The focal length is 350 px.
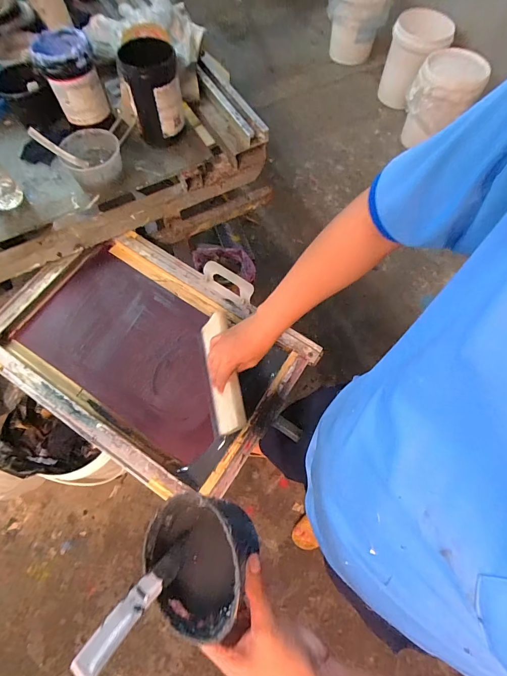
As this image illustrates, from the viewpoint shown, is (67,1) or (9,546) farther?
(9,546)

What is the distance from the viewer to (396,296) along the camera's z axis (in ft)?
4.692

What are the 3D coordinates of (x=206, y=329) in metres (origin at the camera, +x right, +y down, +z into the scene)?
(-0.087, -0.017, 0.655)

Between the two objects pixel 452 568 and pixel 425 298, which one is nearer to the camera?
pixel 452 568

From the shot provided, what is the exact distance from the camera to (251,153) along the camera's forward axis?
77.2cm

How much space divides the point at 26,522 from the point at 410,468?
1.347 m

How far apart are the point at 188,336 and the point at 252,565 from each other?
463 millimetres

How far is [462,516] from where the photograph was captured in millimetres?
227

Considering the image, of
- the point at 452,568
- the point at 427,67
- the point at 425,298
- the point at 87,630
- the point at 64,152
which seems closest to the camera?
the point at 452,568

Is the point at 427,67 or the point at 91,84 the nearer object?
the point at 91,84

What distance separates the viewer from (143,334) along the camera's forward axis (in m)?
0.733

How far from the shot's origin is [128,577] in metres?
1.125

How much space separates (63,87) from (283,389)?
0.721m

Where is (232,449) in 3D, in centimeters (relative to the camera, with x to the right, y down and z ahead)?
(-3.9, 20.3, 63.8)

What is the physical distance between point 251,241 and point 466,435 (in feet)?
4.989

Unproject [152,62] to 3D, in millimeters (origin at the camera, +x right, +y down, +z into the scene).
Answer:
(-177, -484, 616)

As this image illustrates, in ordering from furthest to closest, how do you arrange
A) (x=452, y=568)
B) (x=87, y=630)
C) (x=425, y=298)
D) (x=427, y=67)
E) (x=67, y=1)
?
(x=427, y=67), (x=425, y=298), (x=87, y=630), (x=67, y=1), (x=452, y=568)

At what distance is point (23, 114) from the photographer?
2.406ft

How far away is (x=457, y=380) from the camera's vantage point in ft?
0.721

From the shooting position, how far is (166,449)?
2.127ft

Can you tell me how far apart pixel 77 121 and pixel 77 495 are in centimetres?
112.1

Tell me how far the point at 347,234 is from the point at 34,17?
3.226ft

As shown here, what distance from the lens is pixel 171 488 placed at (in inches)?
24.08
